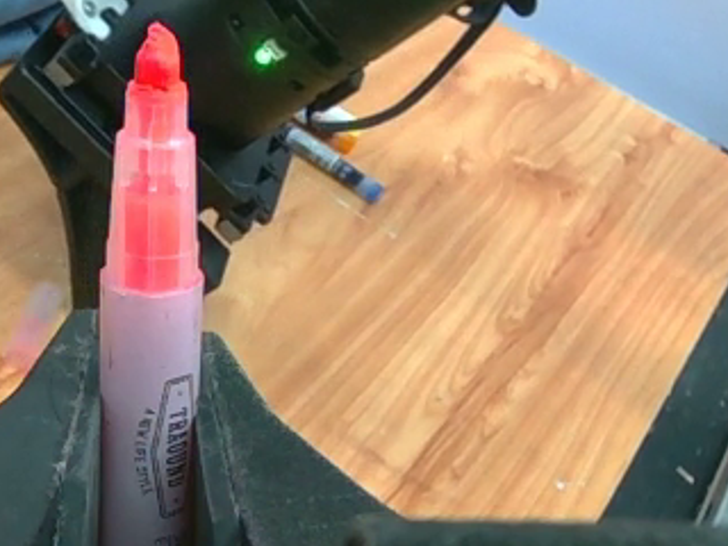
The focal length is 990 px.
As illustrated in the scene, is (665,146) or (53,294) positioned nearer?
(53,294)

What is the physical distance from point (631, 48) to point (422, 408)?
477 millimetres

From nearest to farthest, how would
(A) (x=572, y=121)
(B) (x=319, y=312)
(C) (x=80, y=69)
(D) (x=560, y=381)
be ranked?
(C) (x=80, y=69)
(B) (x=319, y=312)
(D) (x=560, y=381)
(A) (x=572, y=121)

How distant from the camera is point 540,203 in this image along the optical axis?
0.582m

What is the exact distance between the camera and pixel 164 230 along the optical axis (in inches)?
3.77

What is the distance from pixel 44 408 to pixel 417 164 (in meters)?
0.473

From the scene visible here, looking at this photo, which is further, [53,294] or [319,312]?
[319,312]

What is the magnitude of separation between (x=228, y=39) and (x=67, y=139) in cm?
6.1

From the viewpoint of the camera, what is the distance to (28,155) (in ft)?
1.458

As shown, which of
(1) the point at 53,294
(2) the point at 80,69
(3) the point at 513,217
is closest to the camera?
(2) the point at 80,69

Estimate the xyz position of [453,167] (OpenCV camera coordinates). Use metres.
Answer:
(0.048, -0.060, 0.578)

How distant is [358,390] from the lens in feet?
1.387

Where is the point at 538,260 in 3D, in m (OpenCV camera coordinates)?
(0.086, -0.007, 0.540)

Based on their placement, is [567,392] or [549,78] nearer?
[567,392]

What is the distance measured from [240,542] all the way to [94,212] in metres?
0.283

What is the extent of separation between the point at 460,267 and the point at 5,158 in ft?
0.754

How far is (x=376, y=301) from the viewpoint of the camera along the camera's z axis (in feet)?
1.536

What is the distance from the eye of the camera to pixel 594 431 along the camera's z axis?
46.4cm

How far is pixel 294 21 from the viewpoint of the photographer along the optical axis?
28.8cm

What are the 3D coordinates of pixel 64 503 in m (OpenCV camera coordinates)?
(-0.025, 0.019, 0.079)

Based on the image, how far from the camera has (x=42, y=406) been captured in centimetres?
10.1

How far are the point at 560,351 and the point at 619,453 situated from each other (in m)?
0.058

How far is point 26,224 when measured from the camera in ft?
1.354
